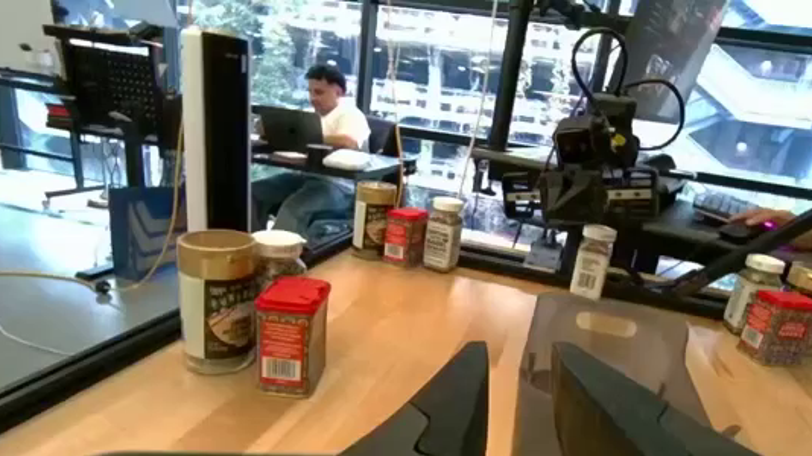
With pixel x increasing to the right, is the tan-brown-lidded jar at <216, 251>'s x-coordinate minus the image centre's x positive or negative?
Answer: negative
If you were moving the tan-brown-lidded jar at <216, 251> instead, would you move it right or left, as the camera sees it, to put it dead centre?
Answer: right
